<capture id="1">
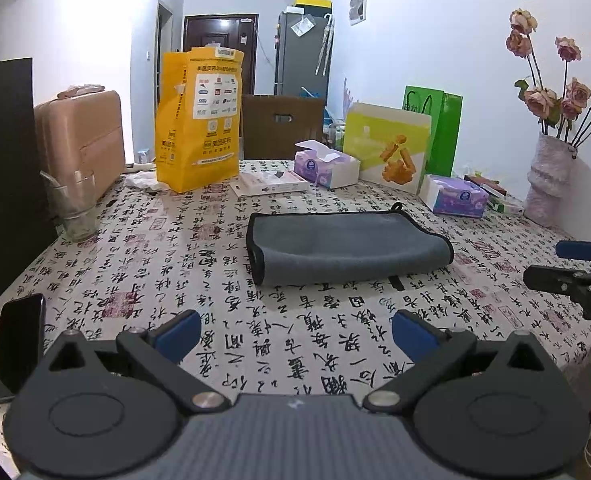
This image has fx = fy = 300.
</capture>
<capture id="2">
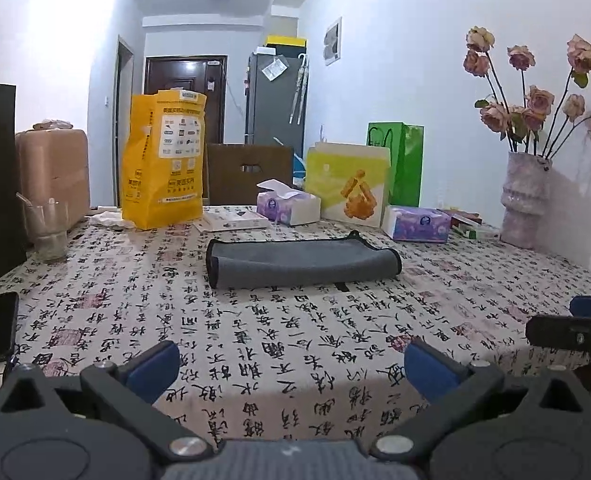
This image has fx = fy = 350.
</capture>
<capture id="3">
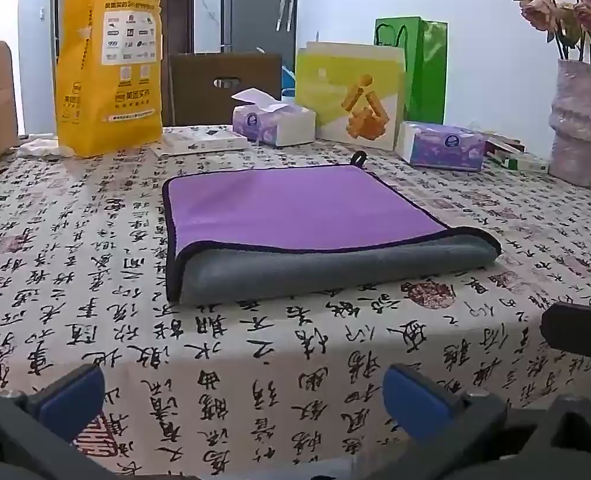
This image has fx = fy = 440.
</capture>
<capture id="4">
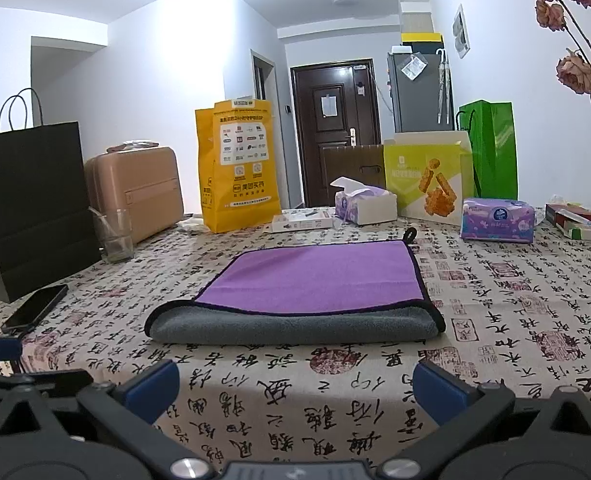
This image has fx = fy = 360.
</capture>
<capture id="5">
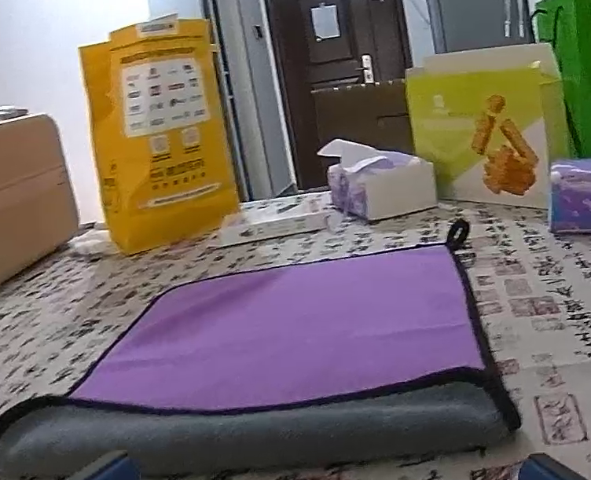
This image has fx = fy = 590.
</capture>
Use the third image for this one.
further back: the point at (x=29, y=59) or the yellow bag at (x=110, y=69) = The point at (x=29, y=59)
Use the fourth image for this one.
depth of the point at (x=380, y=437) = 23.8cm
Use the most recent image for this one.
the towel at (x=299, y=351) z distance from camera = 39.6cm
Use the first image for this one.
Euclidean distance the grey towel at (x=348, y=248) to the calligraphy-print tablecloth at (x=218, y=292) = 19.5cm
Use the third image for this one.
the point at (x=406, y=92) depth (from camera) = 84.0cm
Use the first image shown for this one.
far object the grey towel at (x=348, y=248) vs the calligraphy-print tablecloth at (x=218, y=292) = The grey towel
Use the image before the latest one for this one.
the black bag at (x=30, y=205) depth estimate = 56.7cm
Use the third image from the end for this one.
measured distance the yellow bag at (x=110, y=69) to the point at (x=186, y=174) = 25.0cm
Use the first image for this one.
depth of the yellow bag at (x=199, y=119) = 55.0cm
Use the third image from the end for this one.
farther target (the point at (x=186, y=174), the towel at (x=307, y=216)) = The point at (x=186, y=174)
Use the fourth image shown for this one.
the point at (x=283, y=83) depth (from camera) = 472.7cm
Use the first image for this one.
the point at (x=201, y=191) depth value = 62.5cm
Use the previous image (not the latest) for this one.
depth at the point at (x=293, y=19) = 420.4cm
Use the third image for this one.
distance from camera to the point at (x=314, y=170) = 63.5cm
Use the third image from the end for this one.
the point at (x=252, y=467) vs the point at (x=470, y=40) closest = The point at (x=252, y=467)
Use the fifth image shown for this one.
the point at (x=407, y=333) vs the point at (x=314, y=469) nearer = The point at (x=314, y=469)
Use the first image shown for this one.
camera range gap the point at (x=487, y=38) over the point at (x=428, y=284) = 40.9cm
